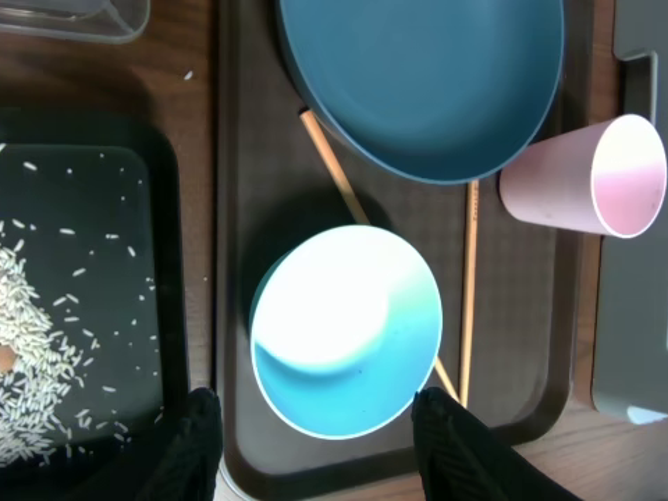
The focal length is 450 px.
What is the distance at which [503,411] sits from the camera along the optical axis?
1.228 ft

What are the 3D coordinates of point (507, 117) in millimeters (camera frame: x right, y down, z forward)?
(118, -91, 314)

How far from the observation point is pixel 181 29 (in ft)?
0.809

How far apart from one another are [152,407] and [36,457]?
61mm

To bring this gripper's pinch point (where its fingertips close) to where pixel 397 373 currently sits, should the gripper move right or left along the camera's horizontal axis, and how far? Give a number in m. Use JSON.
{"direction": "right", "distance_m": 0.045}

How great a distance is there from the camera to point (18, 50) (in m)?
0.213

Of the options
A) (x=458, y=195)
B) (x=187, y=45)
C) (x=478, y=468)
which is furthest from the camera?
(x=458, y=195)

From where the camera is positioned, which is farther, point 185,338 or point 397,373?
point 397,373

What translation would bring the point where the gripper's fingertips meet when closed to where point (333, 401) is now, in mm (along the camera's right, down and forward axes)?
(5, 61, 187)

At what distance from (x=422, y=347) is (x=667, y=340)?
0.233 meters

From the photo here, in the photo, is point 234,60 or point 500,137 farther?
point 500,137

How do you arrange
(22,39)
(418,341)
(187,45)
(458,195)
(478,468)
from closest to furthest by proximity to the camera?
(478,468) < (22,39) < (187,45) < (418,341) < (458,195)

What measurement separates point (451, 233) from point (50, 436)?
0.283 m

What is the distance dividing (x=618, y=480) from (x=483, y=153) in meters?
0.379

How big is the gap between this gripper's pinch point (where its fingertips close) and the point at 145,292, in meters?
0.182

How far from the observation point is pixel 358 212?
301 mm

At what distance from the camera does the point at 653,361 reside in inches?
15.10

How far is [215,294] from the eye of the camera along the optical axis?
26.3 centimetres

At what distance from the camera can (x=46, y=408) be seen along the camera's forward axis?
22.8 centimetres

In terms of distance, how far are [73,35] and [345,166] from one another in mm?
168

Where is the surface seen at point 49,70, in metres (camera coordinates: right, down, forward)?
(-0.143, -0.091, 0.219)

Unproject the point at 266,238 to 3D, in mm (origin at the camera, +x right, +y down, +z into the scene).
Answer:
(-41, -7, 275)

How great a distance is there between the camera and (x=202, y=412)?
3.15 inches

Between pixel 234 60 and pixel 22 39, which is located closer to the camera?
pixel 22 39

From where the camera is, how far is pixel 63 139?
0.733ft

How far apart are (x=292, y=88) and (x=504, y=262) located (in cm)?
21.2

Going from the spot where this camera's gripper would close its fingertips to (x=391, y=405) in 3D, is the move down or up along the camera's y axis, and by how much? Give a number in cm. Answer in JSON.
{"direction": "down", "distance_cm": 6.0}
